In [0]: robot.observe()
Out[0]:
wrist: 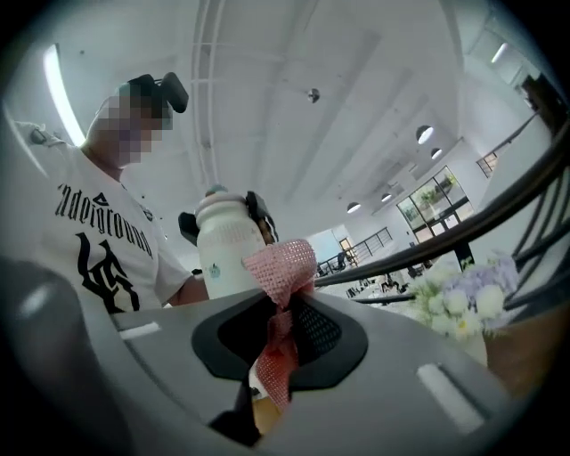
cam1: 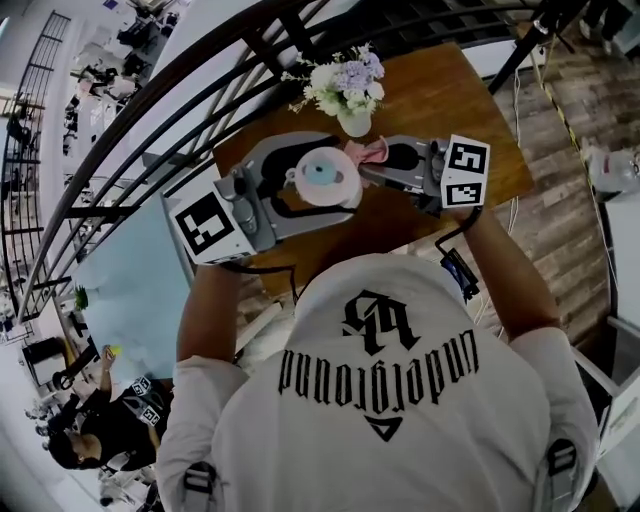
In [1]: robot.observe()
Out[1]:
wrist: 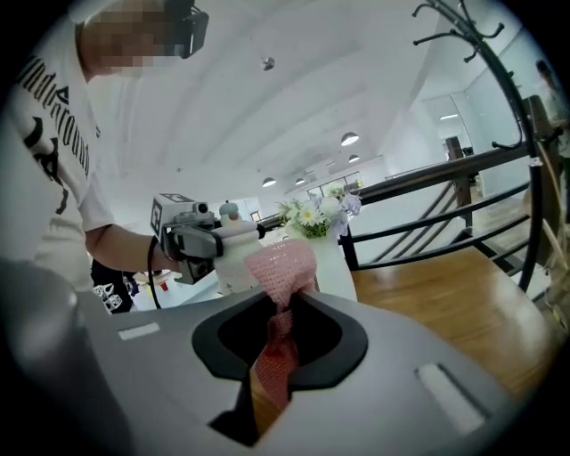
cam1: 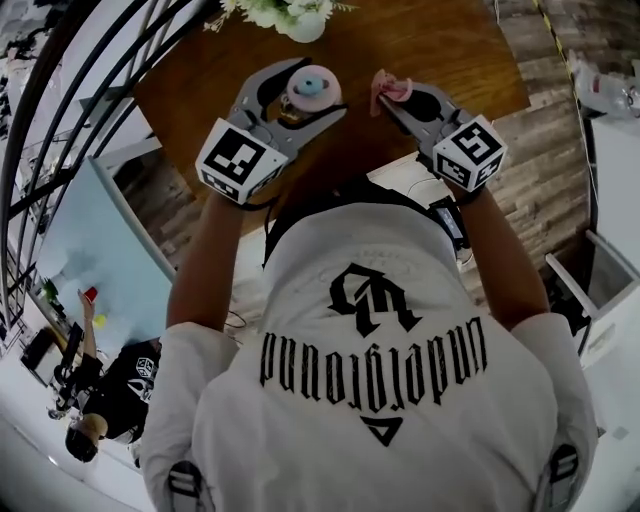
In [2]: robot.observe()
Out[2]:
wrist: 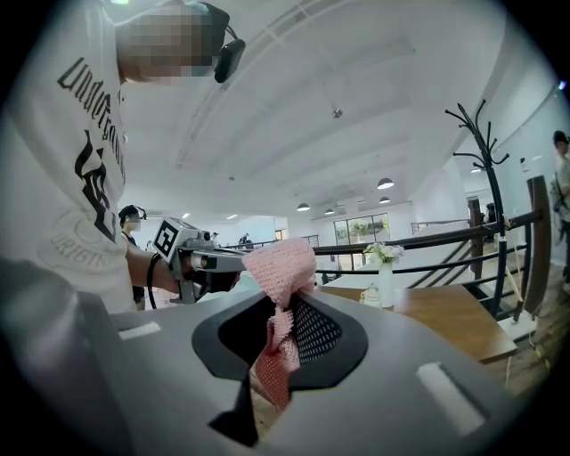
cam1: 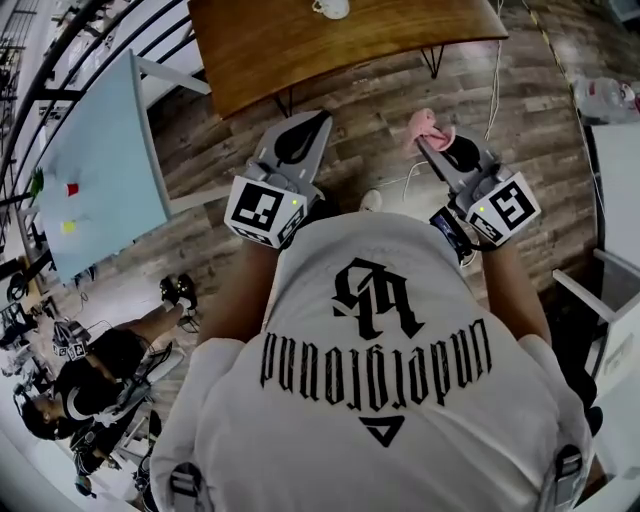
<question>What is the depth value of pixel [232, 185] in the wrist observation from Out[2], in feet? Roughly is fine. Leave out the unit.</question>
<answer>16</answer>
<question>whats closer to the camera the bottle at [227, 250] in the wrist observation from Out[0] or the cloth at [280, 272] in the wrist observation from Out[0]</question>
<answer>cloth</answer>
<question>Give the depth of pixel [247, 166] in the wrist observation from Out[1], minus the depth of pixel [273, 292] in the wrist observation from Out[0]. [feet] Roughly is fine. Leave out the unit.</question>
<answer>17</answer>
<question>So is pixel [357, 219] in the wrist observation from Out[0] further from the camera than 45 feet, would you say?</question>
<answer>no</answer>
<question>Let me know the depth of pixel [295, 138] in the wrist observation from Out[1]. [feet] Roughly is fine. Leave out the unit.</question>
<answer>14</answer>
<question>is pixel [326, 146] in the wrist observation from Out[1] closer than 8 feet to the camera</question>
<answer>no</answer>
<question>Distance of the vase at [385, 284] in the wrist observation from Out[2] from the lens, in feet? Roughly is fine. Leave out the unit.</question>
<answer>2</answer>
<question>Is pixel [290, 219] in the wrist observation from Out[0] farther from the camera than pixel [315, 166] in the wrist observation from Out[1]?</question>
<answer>no</answer>
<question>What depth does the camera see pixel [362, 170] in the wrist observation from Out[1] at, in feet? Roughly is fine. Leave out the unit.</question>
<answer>20</answer>
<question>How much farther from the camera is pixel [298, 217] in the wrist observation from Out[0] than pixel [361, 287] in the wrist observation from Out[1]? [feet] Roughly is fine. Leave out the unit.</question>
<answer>17</answer>
